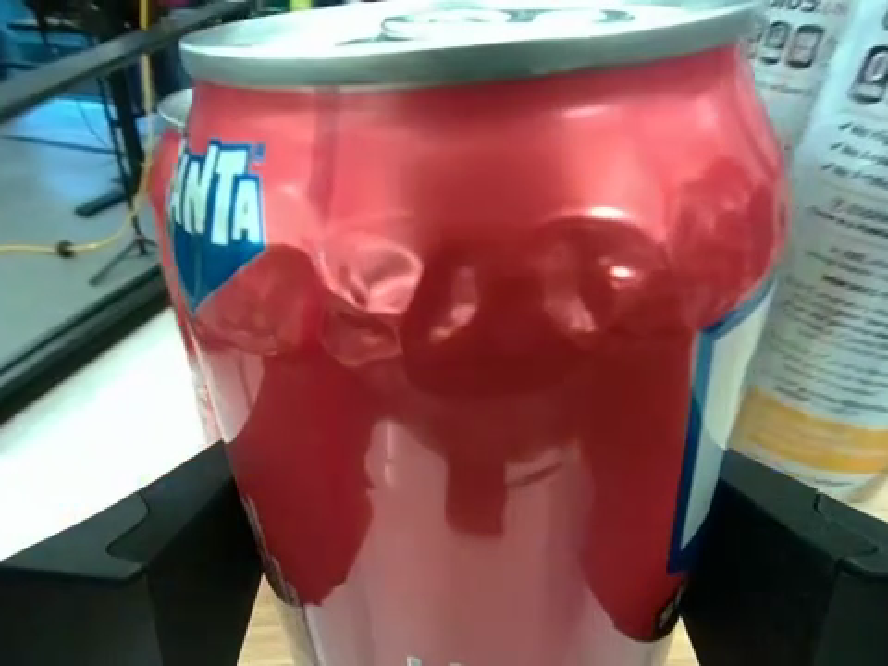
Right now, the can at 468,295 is six centimetres from the gripper tips.
